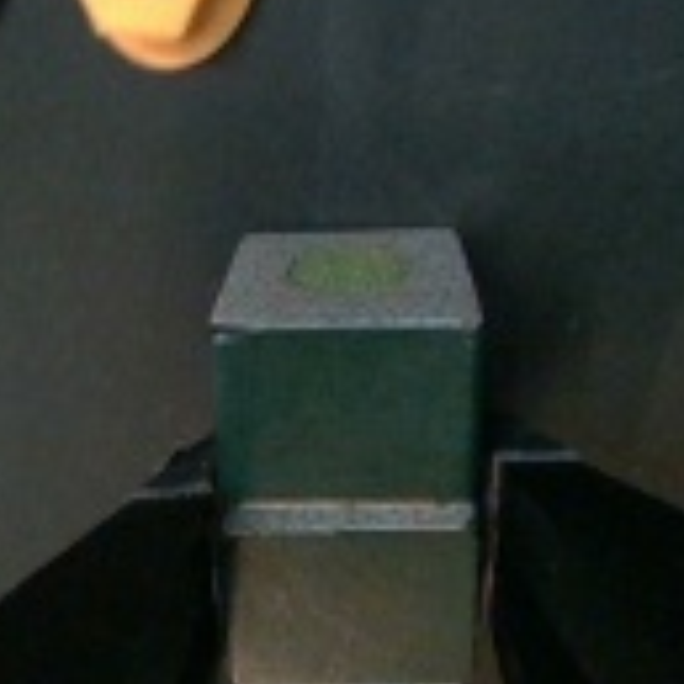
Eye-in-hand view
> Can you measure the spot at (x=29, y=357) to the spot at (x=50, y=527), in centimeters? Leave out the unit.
2.9
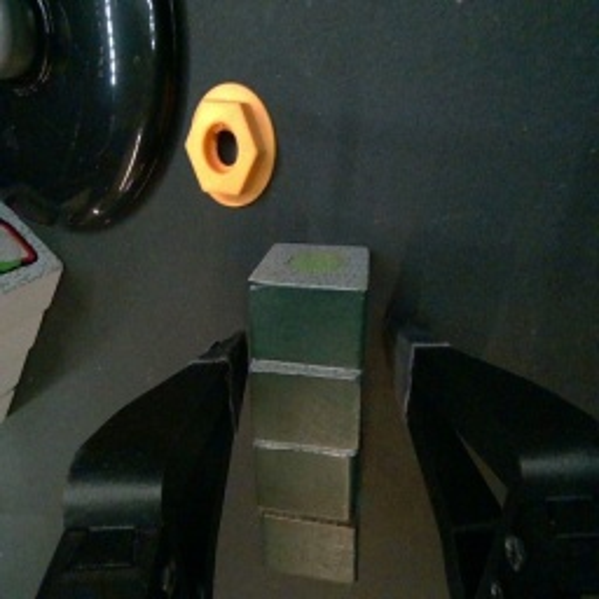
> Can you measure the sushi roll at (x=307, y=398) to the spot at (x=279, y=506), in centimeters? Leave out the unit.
3.4
